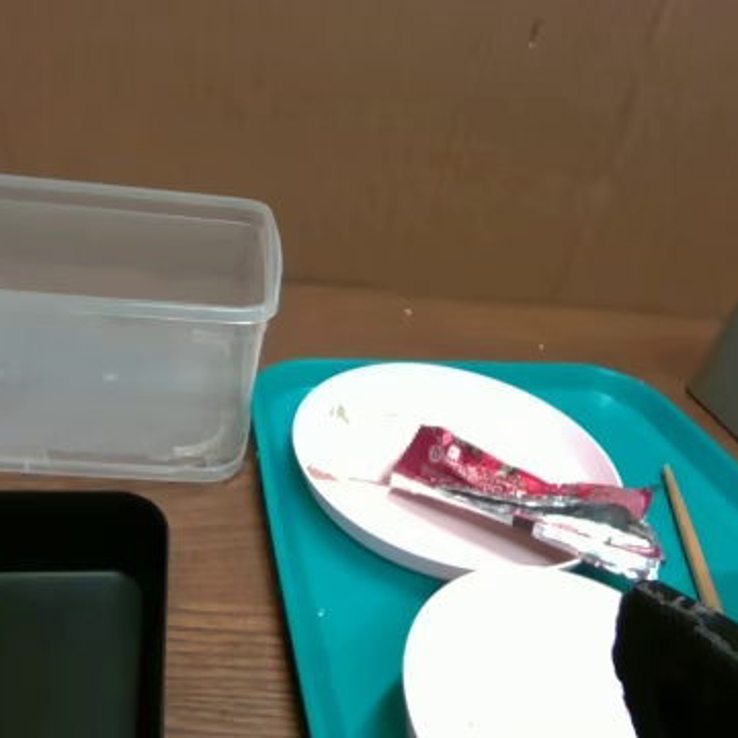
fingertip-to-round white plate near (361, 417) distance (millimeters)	323
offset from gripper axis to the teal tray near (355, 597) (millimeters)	25 to the right and 155 down
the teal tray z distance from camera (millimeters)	305
